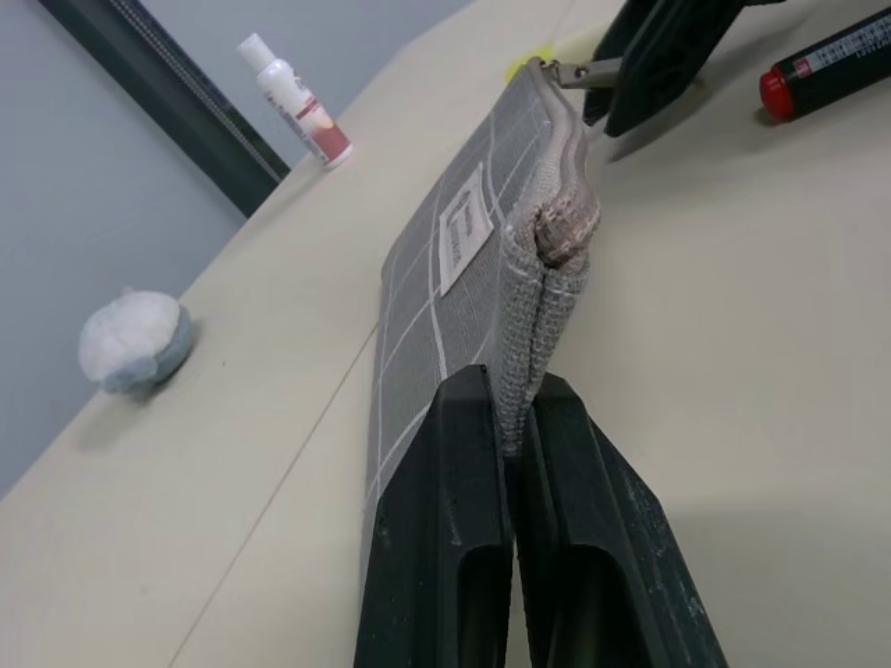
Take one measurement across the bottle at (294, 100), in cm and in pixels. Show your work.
Real size ≈ 3.7 cm
Edges: (279, 112), (309, 89)
Size in pixels = √((309 − 279)² + (112 − 89)²) = 38 px
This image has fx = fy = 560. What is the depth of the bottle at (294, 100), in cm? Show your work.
Depth = focal length × real size / size in pixels = 560 × 3.7 / 38 = 54.5 cm
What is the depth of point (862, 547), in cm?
9.6
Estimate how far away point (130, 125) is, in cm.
83.8
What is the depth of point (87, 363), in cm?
38.4
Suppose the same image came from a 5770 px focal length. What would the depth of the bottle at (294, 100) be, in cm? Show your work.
Depth = focal length × real size / size in pixels = 5770 × 3.7 / 38 = 561.8 cm
